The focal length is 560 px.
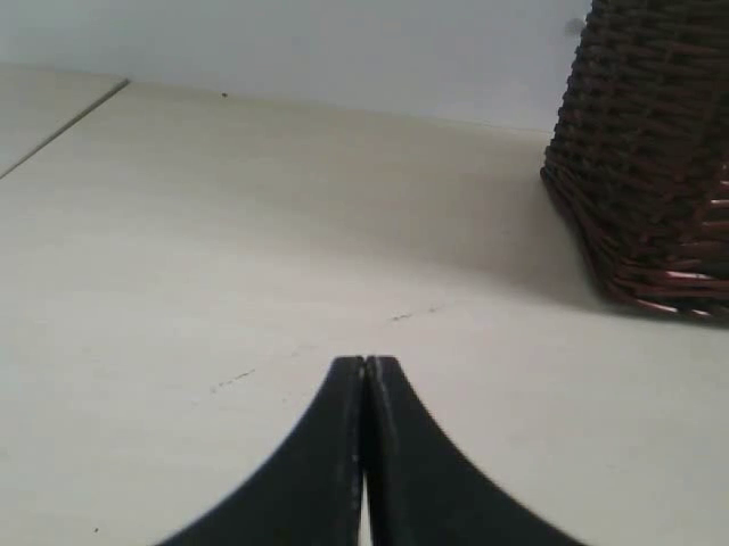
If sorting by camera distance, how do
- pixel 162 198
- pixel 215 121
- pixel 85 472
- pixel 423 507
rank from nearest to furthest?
pixel 423 507 → pixel 85 472 → pixel 162 198 → pixel 215 121

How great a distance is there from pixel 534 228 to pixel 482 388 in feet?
0.652

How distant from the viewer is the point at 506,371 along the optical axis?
35.0cm

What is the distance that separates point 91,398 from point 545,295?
0.306m

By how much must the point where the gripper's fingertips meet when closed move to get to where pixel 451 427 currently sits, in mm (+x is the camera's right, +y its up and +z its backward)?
(48, -68, -194)

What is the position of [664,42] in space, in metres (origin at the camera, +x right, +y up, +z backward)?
(0.194, 0.132, -0.363)

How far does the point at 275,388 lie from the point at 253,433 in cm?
3.2

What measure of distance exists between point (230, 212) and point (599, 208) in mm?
298

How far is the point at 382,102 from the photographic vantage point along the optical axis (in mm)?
668

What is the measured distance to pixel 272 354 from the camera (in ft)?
1.141

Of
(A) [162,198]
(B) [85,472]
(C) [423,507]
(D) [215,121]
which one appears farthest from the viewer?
(D) [215,121]

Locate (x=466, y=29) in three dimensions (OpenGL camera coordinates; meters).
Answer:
(0.112, 0.237, -0.609)

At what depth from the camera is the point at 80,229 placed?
1.433 ft

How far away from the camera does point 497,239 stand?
471 millimetres

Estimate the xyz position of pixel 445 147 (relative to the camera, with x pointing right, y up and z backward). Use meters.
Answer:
(0.091, 0.109, -0.609)

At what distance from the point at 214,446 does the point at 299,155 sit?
13.32 inches

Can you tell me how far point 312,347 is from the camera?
13.97 inches

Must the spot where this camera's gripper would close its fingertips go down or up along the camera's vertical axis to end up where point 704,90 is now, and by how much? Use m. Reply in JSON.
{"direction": "up", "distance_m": 0.125}

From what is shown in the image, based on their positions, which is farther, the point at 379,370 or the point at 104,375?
the point at 104,375

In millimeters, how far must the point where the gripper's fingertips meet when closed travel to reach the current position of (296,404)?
210

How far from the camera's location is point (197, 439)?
29.6 centimetres

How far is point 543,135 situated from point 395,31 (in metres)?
0.207

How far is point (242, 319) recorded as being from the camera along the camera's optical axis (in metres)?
0.370

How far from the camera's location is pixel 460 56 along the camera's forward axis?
627 millimetres

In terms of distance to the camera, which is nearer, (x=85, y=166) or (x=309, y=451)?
(x=309, y=451)

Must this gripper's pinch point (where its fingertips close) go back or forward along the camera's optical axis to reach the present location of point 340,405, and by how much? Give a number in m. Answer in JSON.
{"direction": "back", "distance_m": 0.027}

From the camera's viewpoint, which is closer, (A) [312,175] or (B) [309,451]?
(B) [309,451]
